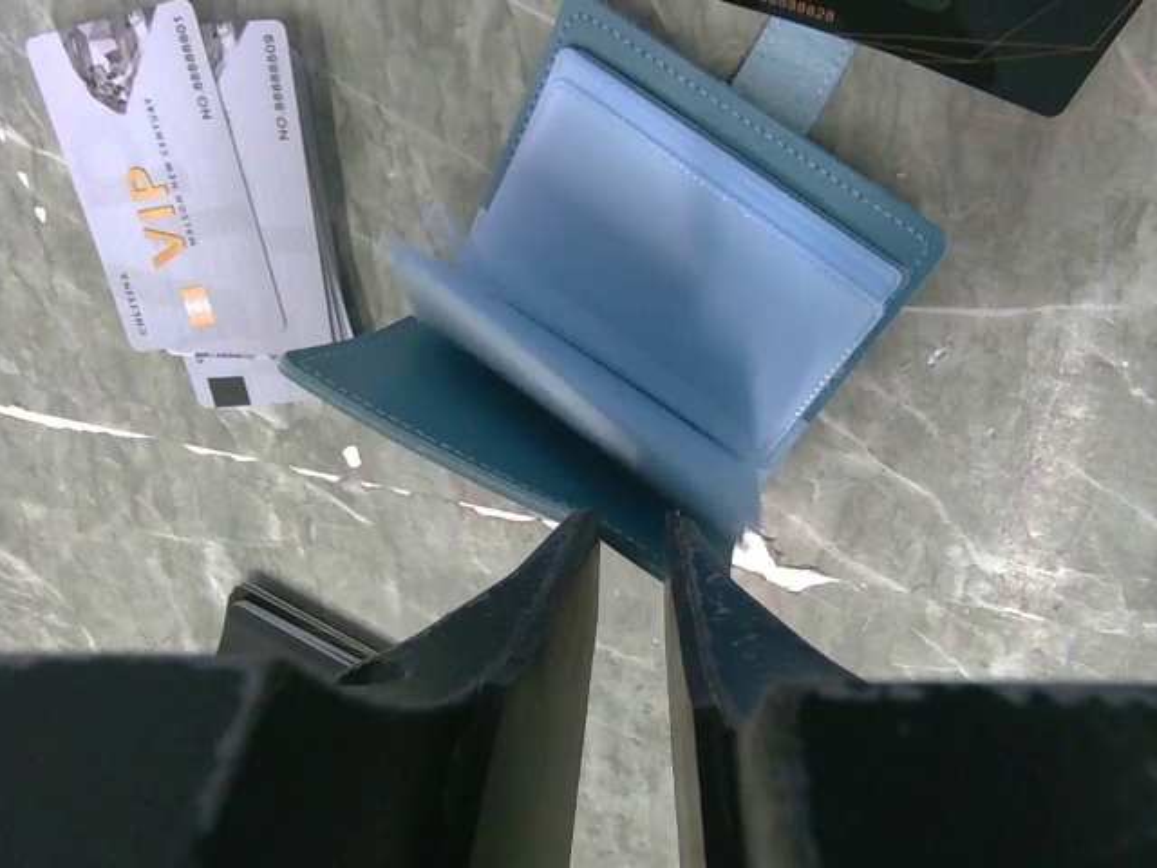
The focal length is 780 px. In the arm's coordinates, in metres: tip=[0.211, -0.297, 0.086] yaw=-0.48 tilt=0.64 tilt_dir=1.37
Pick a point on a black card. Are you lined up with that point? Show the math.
Black card: at (1018, 46)
Going straight down, the gripper lands at: (633, 526)
Offset right in the image: about 0.073 m
Offset up in the image: about 0.096 m
Image right, in the arm's axes = (cos(yaw), sin(yaw)) = (cos(-0.48), sin(-0.48)) = (0.887, -0.462)
Image up, in the arm's axes = (-sin(yaw), cos(yaw)) = (0.462, 0.887)
Move = offset right * image right + offset up * image up = 0.073 * (0.887, -0.462) + 0.096 * (0.462, 0.887) = (0.109, 0.051) m
Goal = tip + move = (0.211, -0.297) + (0.109, 0.051) = (0.320, -0.246) m
Length of the move = sqrt(0.109^2 + 0.051^2) = 0.120 m
Lined up (within 0.02 m)? 0.120 >= 0.02, so no
